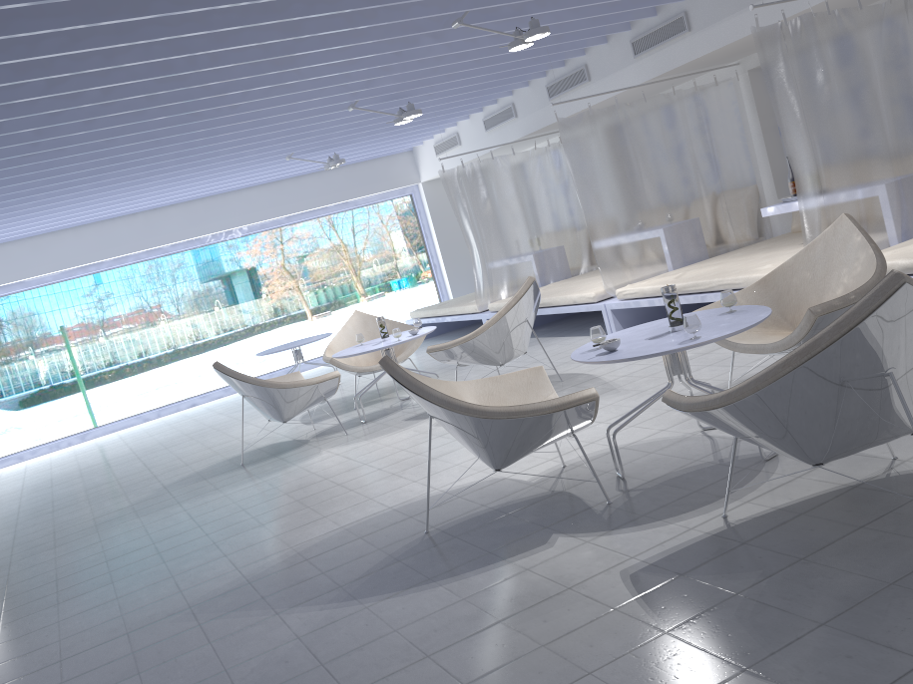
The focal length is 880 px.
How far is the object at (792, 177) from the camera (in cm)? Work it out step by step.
Edges: (788, 157), (794, 197)
Real size ≈ 30.2 cm
Size in the image = √((794 − 788)² + (197 − 157)²) = 40 px
Depth = focal length × real size / size in the image = 880 × 30.2 / 40 = 664.4 cm
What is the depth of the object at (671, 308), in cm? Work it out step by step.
Edges: (667, 285), (678, 329)
Real size ≈ 18.8 cm
Size in the image = √((678 − 667)² + (329 − 285)²) = 45 px
Depth = focal length × real size / size in the image = 880 × 18.8 / 45 = 367.6 cm
